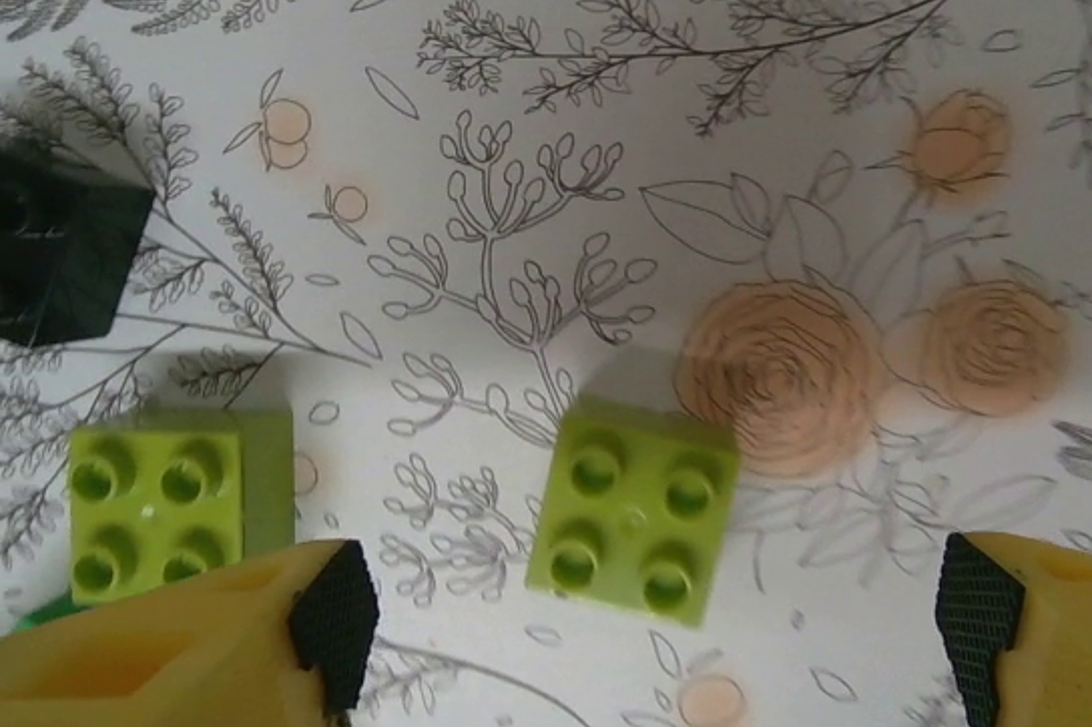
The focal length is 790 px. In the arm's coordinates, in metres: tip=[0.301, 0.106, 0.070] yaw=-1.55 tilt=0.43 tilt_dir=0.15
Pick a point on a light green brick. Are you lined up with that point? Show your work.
Light green brick: at (633, 513)
Going straight down, the gripper lands at: (668, 484)
Error right in the image: about -0.005 m
Error up in the image: about -0.005 m
Image right, in the arm's axes = (cos(yaw), sin(yaw)) = (cos(-1.55), sin(-1.55)) = (0.021, -1.000)
Image up, in the arm's axes = (-sin(yaw), cos(yaw)) = (1.000, 0.021)
Move = error right * image right + error up * image up = -0.005 * (0.021, -1.000) + (-0.005) * (1.000, 0.021) = (-0.005, 0.005) m
New position = tip + move = (0.301, 0.106) + (-0.005, 0.005) = (0.296, 0.111) m
Length of the move = sqrt((-0.005)^2 + 0.005^2) = 0.007 m
Lined up (within 0.02 m)? 0.007 < 0.02, so yes
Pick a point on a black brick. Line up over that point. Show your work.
Black brick: at (61, 246)
Going straight down, the gripper lands at: (668, 484)
Error right in the image: about -0.105 m
Error up in the image: about 0.042 m
Image right, in the arm's axes = (cos(yaw), sin(yaw)) = (cos(-1.55), sin(-1.55)) = (0.021, -1.000)
Image up, in the arm's axes = (-sin(yaw), cos(yaw)) = (1.000, 0.021)
Move = error right * image right + error up * image up = -0.105 * (0.021, -1.000) + 0.042 * (1.000, 0.021) = (0.040, 0.106) m
New position = tip + move = (0.301, 0.106) + (0.040, 0.106) = (0.341, 0.212) m
Length of the move = sqrt(0.040^2 + 0.106^2) = 0.113 m
Lined up to begin with (within 0.02 m)? 0.113 >= 0.02, so no
